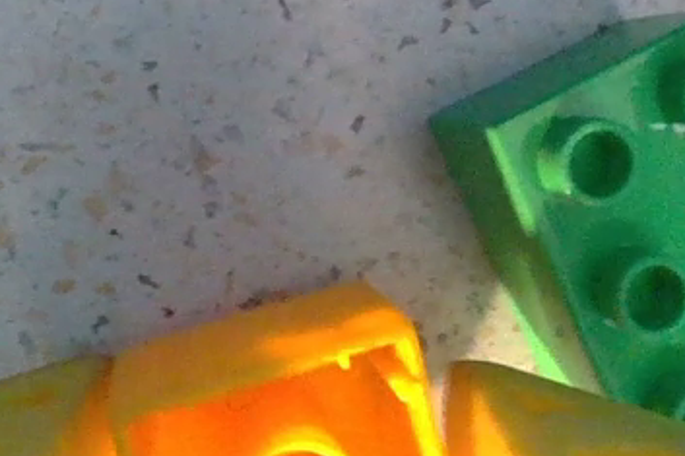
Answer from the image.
**Question:** If pixels are streamed from the bottom row upward, does the yellow-orange lego @ (282,445) arrive after the green lego @ (660,243)?
**Answer:** no

**Question:** In a mirrored copy of this image, which would be further right, the yellow-orange lego @ (282,445) or the green lego @ (660,243)?
**Answer:** the yellow-orange lego

**Question:** A tight bounding box around the yellow-orange lego @ (282,445) must grow to also include the green lego @ (660,243). Which side edge has to be pushed outward, the left or right one?
**Answer:** right

